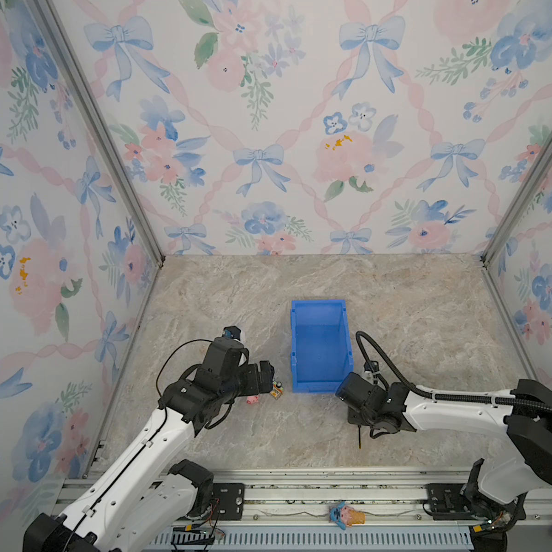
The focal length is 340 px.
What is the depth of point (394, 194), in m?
1.060
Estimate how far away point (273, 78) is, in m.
0.826
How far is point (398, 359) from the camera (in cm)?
98.1
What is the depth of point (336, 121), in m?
0.906
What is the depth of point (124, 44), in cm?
76.5
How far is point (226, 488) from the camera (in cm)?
77.1
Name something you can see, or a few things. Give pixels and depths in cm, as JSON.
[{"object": "small colourful cube toy", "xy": [277, 391], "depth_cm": 89.3}, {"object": "aluminium base rail", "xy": [359, 509], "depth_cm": 74.8}, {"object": "ice cream cone toy", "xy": [343, 515], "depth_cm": 71.3}, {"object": "blue plastic bin", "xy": [321, 353], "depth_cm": 99.6}]
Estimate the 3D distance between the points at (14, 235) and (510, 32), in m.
1.087
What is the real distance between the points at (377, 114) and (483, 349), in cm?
71.4
